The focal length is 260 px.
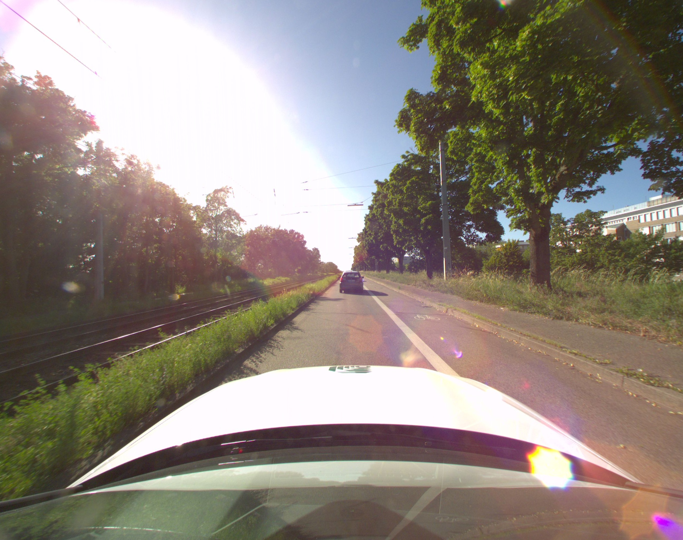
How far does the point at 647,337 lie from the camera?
4.69 m

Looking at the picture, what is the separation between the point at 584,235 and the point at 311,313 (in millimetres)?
50147

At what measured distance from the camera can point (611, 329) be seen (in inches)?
210

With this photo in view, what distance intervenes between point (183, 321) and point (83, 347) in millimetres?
2957

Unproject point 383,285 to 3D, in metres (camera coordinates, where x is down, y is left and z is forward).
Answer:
(1.67, -3.71, 25.30)

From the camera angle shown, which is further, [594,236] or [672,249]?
[672,249]

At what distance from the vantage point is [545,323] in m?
6.20

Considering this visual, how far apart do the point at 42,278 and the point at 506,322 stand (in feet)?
104

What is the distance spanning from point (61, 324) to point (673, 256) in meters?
74.8

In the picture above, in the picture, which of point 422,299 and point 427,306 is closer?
point 427,306

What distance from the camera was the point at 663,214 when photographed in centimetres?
7223

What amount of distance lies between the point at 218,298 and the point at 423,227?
1524cm

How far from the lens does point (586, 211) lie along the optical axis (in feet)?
131

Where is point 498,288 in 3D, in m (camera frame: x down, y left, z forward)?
(0.84, -6.39, 10.75)

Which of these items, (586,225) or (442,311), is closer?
(442,311)

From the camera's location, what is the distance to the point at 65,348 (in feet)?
18.9

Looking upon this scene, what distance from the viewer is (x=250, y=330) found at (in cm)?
544

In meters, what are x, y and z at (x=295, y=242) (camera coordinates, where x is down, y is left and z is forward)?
(-6.53, 13.14, 66.16)

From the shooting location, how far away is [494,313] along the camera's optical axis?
7.82 m

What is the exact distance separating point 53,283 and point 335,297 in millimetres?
24424

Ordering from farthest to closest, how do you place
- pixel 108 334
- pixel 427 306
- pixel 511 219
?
pixel 427 306 → pixel 511 219 → pixel 108 334

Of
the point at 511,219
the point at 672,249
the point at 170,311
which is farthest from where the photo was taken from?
the point at 672,249

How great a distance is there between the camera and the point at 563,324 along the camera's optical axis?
19.6 feet
